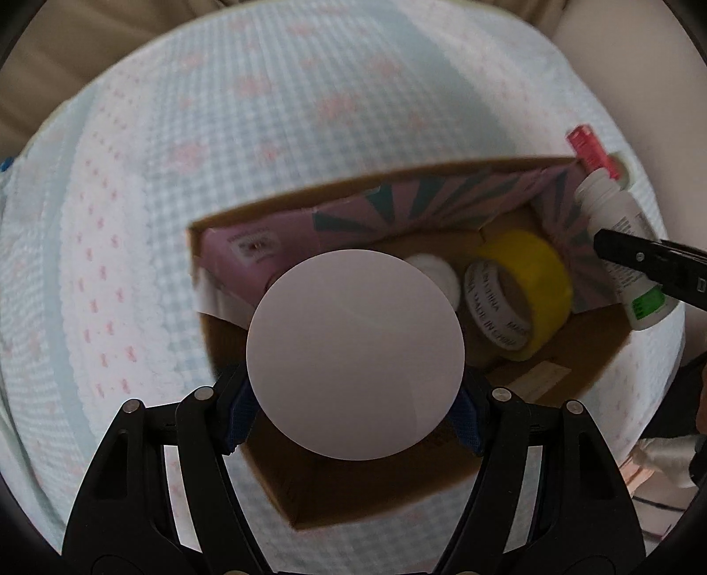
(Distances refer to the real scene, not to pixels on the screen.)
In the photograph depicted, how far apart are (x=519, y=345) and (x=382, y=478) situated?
0.127m

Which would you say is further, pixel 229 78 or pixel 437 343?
pixel 229 78

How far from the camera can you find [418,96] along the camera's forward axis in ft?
0.848

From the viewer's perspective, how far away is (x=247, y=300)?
15.3cm

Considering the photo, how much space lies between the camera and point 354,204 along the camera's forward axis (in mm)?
145

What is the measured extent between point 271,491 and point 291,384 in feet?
0.249

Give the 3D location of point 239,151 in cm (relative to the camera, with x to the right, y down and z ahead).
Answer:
(-11.0, -11.5, 22.5)

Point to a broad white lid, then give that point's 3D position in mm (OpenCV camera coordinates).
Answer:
[355, 355], at (0, 22, 70)

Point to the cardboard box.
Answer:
[588,336]

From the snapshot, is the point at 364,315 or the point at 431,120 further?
the point at 431,120

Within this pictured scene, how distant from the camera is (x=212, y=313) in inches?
4.36

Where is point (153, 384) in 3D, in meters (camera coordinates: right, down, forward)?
(-0.177, 0.098, 0.176)

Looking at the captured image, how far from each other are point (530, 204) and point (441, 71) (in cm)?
20.7

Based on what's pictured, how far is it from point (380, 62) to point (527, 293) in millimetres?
312

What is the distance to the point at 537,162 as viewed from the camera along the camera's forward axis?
0.508 feet

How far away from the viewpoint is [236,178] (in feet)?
0.719

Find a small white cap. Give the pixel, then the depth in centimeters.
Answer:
(435, 270), 17.5 centimeters

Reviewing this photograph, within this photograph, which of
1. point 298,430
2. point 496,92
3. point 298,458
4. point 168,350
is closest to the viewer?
point 298,430

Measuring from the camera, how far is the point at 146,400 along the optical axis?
0.561 feet

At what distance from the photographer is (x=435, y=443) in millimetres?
142
